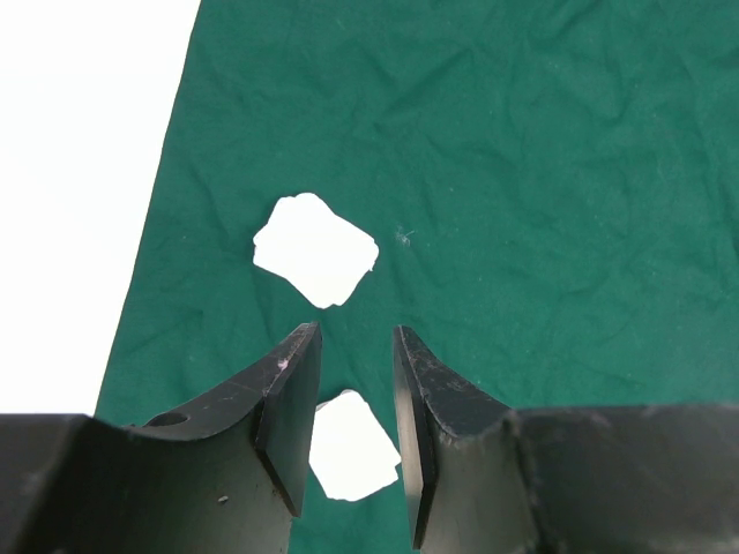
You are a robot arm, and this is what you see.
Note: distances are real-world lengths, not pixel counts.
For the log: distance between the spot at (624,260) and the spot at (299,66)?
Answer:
Estimated: 275 mm.
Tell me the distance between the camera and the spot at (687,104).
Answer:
The camera is 336 mm from the spot at (687,104).
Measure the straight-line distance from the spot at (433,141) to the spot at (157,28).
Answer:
About 174 mm.
